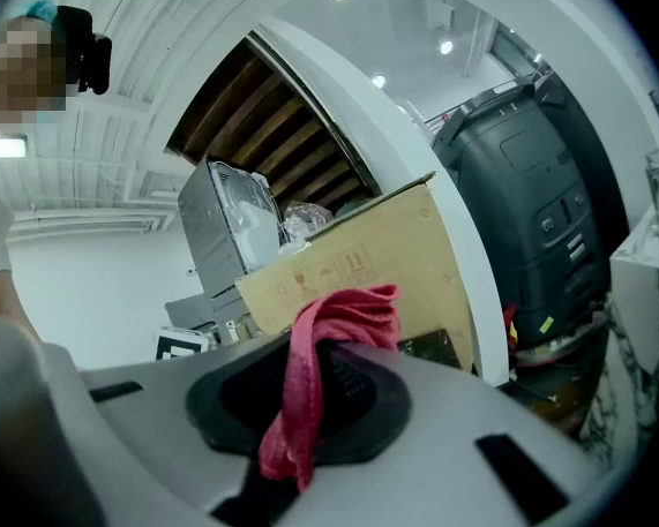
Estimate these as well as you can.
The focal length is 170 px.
Q1. The point at (221, 220): less than 0.37m from camera? True or false?
A1. False.

Q2. The point at (358, 172): less than 5m from camera? True or false?
A2. True.

Q3. The point at (156, 151): less than 0.69m from camera? True or false?
A3. False.

Q4. The point at (193, 223): less than 0.4m from camera? True or false?
A4. False.

Q5. The point at (293, 150): less than 0.9m from camera? True or false?
A5. False.

